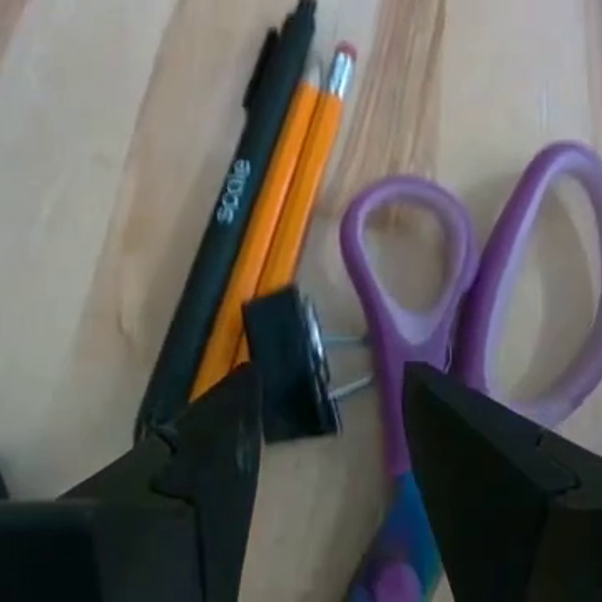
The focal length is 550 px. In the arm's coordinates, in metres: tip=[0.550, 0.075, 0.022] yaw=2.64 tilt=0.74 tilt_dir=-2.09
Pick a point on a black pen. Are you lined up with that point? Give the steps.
Black pen: at (228, 218)
Where the gripper would land if it went straight down: (339, 406)
Gap right in the image: about -0.026 m
Gap up in the image: about 0.046 m
Image right, in the arm's axes = (cos(yaw), sin(yaw)) = (cos(2.64), sin(2.64)) = (-0.877, 0.481)
Image up, in the arm's axes = (-sin(yaw), cos(yaw)) = (-0.481, -0.877)
Move = gap right * image right + gap up * image up = -0.026 * (-0.877, 0.481) + 0.046 * (-0.481, -0.877) = (0.001, -0.053) m
Target = tip + move = (0.550, 0.075) + (0.001, -0.053) = (0.551, 0.022) m
Length of the move = sqrt(0.001^2 + (-0.053)^2) = 0.053 m
Lined up (within 0.02 m)? 0.053 >= 0.02, so no
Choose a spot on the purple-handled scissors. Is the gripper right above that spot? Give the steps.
Purple-handled scissors: at (494, 286)
Where the gripper would land if it went straight down: (339, 406)
Gap right in the image: about 0.038 m
Gap up in the image: about 0.029 m
Image right, in the arm's axes = (cos(yaw), sin(yaw)) = (cos(2.64), sin(2.64)) = (-0.877, 0.481)
Image up, in the arm's axes = (-sin(yaw), cos(yaw)) = (-0.481, -0.877)
Move = gap right * image right + gap up * image up = 0.038 * (-0.877, 0.481) + 0.029 * (-0.481, -0.877) = (-0.047, -0.007) m
Target = tip + move = (0.550, 0.075) + (-0.047, -0.007) = (0.503, 0.068) m
Length of the move = sqrt((-0.047)^2 + (-0.007)^2) = 0.048 m
Lined up (within 0.02 m)? 0.048 >= 0.02, so no
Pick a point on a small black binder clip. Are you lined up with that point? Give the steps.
Small black binder clip: at (293, 363)
Where the gripper would land if it went straight down: (339, 406)
Gap right in the image: about -0.010 m
Gap up in the image: about 0.009 m
Image right, in the arm's axes = (cos(yaw), sin(yaw)) = (cos(2.64), sin(2.64)) = (-0.877, 0.481)
Image up, in the arm's axes = (-sin(yaw), cos(yaw)) = (-0.481, -0.877)
Move = gap right * image right + gap up * image up = -0.010 * (-0.877, 0.481) + 0.009 * (-0.481, -0.877) = (0.004, -0.013) m
Target = tip + move = (0.550, 0.075) + (0.004, -0.013) = (0.554, 0.062) m
Length of the move = sqrt(0.004^2 + (-0.013)^2) = 0.014 m
Lined up (within 0.02 m)? 0.014 < 0.02, so yes
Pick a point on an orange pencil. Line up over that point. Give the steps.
Orange pencil: at (268, 234)
Where the gripper would land if it went straight down: (339, 406)
Gap right in the image: about -0.016 m
Gap up in the image: about 0.042 m
Image right, in the arm's axes = (cos(yaw), sin(yaw)) = (cos(2.64), sin(2.64)) = (-0.877, 0.481)
Image up, in the arm's axes = (-sin(yaw), cos(yaw)) = (-0.481, -0.877)
Move = gap right * image right + gap up * image up = -0.016 * (-0.877, 0.481) + 0.042 * (-0.481, -0.877) = (-0.006, -0.045) m
Target = tip + move = (0.550, 0.075) + (-0.006, -0.045) = (0.544, 0.030) m
Length of the move = sqrt((-0.006)^2 + (-0.045)^2) = 0.045 m
Already lined up (within 0.02 m)? 0.045 >= 0.02, so no
